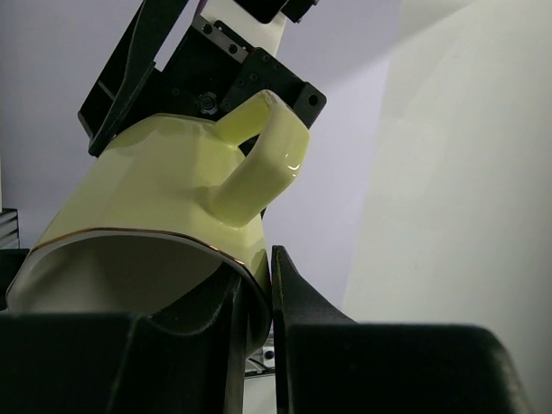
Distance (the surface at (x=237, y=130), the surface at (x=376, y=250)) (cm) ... 99.7
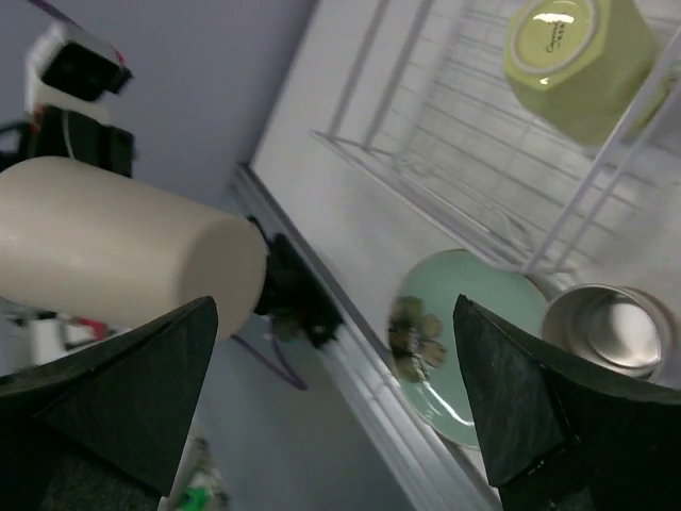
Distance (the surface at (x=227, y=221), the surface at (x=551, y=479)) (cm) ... 15.7
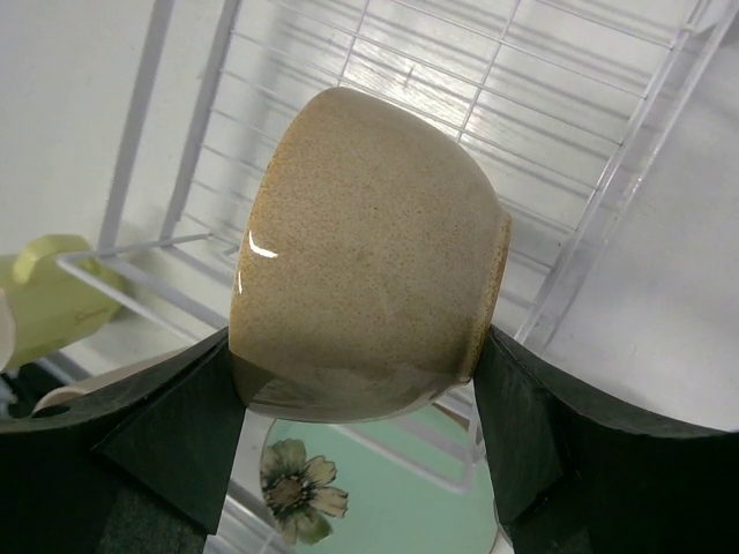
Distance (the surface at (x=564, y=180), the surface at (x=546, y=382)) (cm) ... 24.3
